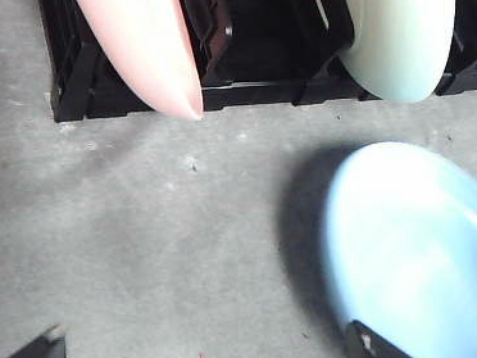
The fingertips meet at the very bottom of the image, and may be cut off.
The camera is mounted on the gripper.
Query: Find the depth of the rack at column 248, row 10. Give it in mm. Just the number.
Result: 394
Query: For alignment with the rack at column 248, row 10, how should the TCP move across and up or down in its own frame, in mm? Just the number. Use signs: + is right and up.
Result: 26, 54
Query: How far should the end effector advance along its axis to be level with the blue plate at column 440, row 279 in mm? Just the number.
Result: 251
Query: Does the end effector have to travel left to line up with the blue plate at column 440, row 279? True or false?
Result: False
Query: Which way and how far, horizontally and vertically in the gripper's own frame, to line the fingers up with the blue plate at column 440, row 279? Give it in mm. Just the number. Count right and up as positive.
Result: 158, -118
